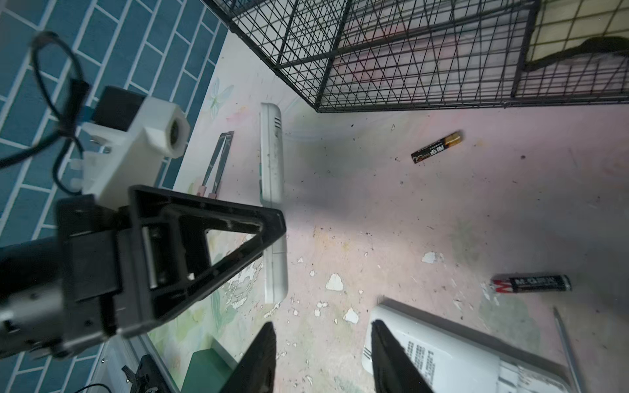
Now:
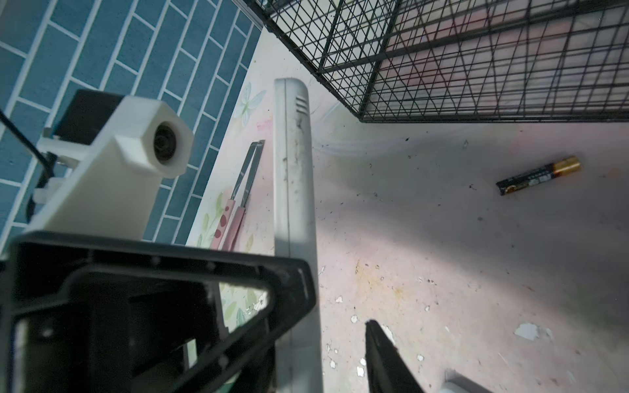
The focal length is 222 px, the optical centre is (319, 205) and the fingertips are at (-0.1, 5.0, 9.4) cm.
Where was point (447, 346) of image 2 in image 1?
[379, 279]
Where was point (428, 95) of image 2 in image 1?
[367, 88]
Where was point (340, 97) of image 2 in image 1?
[297, 89]
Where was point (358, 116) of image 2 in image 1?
[314, 107]
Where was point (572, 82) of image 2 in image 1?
[459, 80]
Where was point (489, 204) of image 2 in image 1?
[407, 170]
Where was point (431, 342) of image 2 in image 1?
[368, 278]
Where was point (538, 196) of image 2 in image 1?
[437, 162]
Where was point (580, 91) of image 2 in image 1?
[463, 87]
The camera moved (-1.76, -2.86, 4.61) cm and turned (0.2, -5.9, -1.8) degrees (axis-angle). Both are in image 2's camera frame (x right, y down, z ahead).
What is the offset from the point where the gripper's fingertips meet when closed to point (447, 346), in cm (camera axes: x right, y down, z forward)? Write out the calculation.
Match in image 1: (379, 279)
Lens distortion: small
With the camera's turn undone = (379, 279) rotated by (-0.2, 5.9, 1.8) degrees = (402, 285)
Parallax in y = 285 − 346 = -61 px
Pixels from centre = 285 − 205 = 80 px
Depth = (focal length × move down − pixels from centre × move ahead) / parallax = (222 × (-2.86) − 80 × 4.61) / (-61) = (-634.92 − 368.8) / (-61) = -1003.72 / (-61) = 16.5 cm
Right of the camera ≈ 9.5 cm
Down from the camera ≈ 9.8 cm
Offset = (right, down, depth) − fingertips = (9.5, 9.8, 16.5) − (-0.1, 5.0, 9.4) = (9.6, 4.8, 7.1) cm
If I closed now, would that point be between the fingertips? no
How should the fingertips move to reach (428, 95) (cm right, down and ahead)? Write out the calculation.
Match in image 1: (367, 88)
Lens distortion: small
With the camera's turn undone = (367, 88) rotated by (-0.2, 5.9, 1.8) degrees = (395, 88)
Parallax in x = 395 − 428 = -33 px
Pixels from centre = 395 − 319 = 76 px
Depth = (focal length × move right − pixels from centre × move ahead) / parallax = (222 × (-1.76) − 76 × 4.61) / (-33) = (-390.72 − 350.36) / (-33) = -741.08 / (-33) = 22.5 cm
Right of the camera ≈ 11.0 cm
Down from the camera ≈ -10.5 cm
Offset = (right, down, depth) − fingertips = (11.0, -10.5, 22.5) − (-0.1, 5.0, 9.4) = (11.1, -15.5, 13.1) cm
If I closed now, would that point be between the fingertips? no
